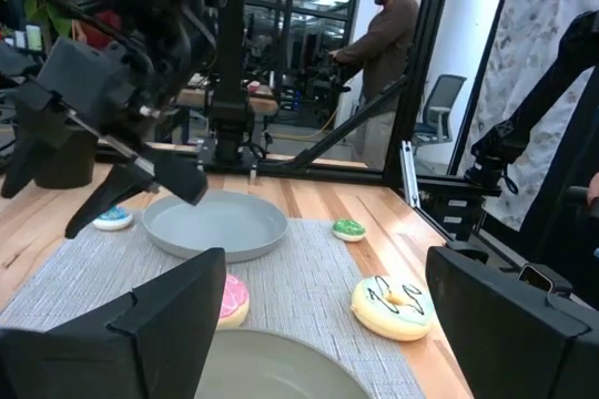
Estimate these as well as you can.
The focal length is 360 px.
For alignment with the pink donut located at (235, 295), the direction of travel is left.
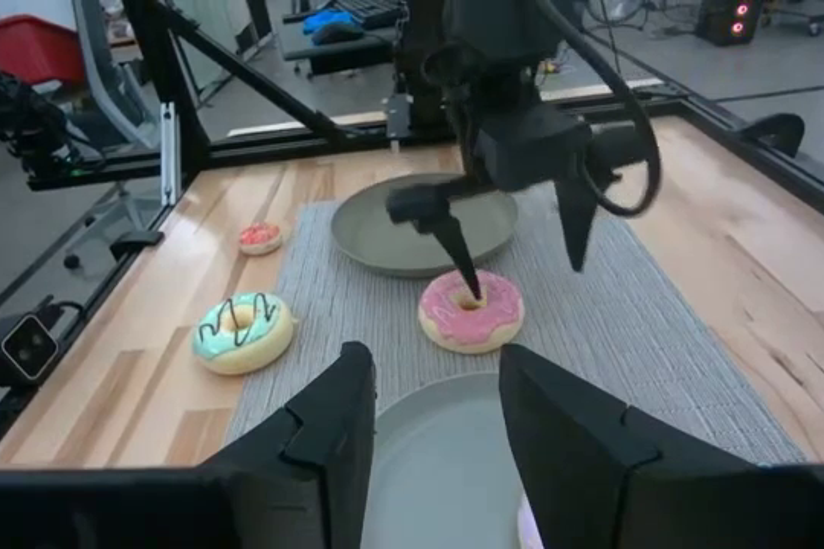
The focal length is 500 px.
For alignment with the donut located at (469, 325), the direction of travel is right.
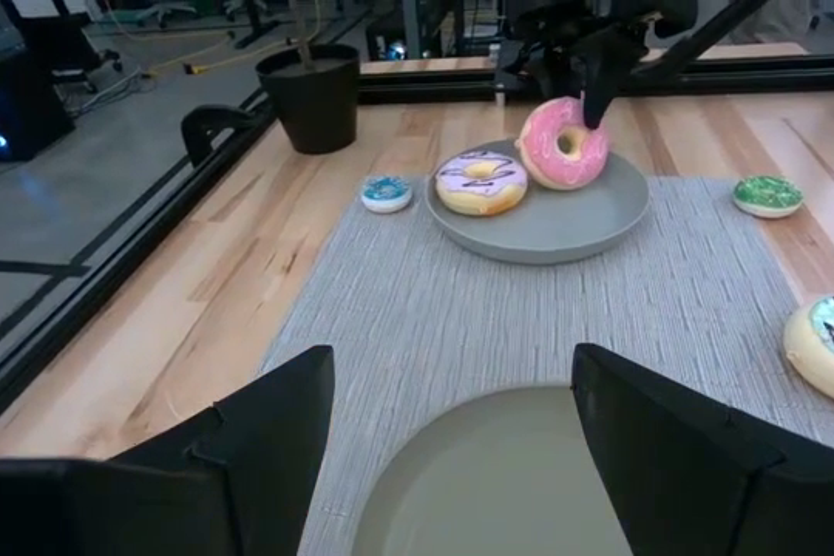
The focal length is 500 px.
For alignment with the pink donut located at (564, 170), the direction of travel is right.
